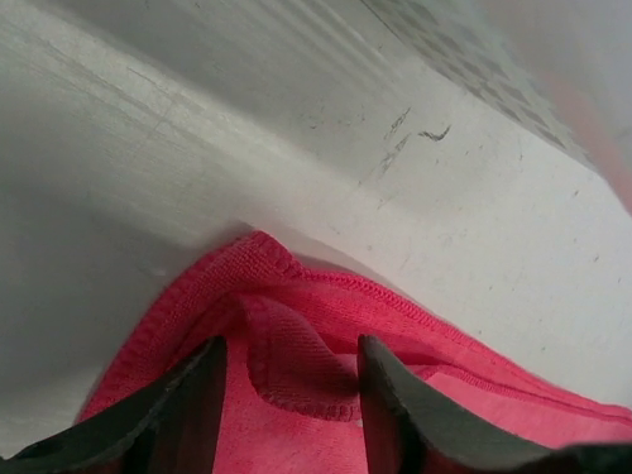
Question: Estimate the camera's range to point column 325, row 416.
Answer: 14.9 cm

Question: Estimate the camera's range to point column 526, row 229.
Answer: 24.5 cm

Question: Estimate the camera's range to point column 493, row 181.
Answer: 21.4 cm

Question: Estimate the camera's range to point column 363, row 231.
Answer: 17.8 cm

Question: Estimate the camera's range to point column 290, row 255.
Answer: 15.8 cm

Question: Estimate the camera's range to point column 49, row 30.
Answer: 10.3 cm

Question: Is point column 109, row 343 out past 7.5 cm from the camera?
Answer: yep

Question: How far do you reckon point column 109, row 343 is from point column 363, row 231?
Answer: 9.1 cm

